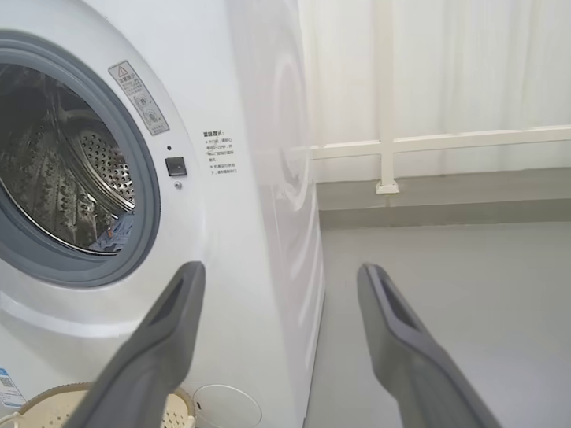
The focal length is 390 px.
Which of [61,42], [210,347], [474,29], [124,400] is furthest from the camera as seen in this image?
[474,29]

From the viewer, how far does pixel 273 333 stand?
49.7 cm

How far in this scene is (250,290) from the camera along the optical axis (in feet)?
1.55

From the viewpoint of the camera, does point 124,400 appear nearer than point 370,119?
Yes

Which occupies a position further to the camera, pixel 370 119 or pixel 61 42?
pixel 370 119

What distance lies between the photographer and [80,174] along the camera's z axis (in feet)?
2.81

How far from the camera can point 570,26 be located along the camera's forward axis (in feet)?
3.76

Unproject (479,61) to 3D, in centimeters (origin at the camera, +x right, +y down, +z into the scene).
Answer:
(58.0, -45.8, 121.8)

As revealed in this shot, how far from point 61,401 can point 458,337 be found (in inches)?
28.52

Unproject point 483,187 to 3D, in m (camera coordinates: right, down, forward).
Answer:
(0.625, -0.083, 1.267)

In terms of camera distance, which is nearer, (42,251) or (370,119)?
(42,251)

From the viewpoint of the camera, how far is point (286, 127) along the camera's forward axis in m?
0.56

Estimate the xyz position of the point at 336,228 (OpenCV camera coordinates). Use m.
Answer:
(0.164, 0.049, 1.289)

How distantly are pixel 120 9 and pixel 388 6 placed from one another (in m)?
0.97

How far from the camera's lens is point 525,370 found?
26.26 inches

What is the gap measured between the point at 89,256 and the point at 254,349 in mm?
309

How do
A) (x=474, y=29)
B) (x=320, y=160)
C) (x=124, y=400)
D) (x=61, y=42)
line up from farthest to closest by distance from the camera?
(x=320, y=160), (x=474, y=29), (x=61, y=42), (x=124, y=400)

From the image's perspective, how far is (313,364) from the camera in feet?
2.41

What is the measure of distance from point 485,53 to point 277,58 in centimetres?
95.5

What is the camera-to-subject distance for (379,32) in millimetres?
1179

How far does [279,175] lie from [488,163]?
3.638 ft

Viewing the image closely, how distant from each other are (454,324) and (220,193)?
61.6 cm

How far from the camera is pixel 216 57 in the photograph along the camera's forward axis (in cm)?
37.1
